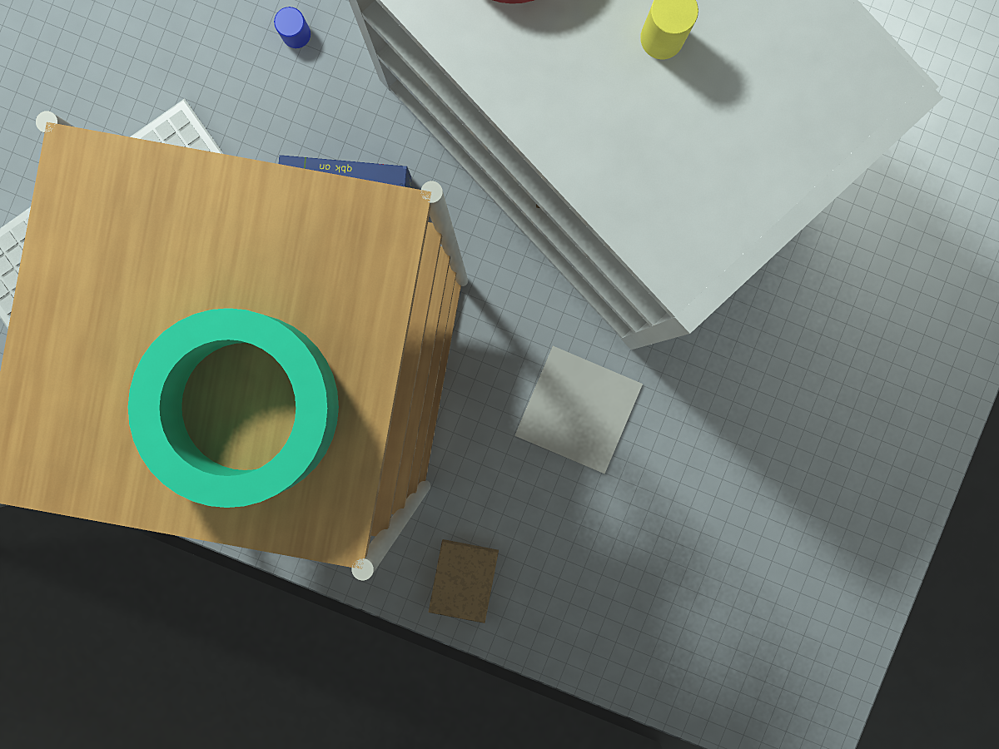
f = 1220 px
The cylinder at pixel x=292, y=27 vs point x=336, y=187: how much deeper into the scene is the first, in meters? -> 0.57 m
Please tell me the depth of the box at pixel x=463, y=581 as seen from the camera. [meters] -> 1.32 m
How far into the scene is the tile at pixel x=579, y=409, counting from the camera, in meters? -> 1.33 m
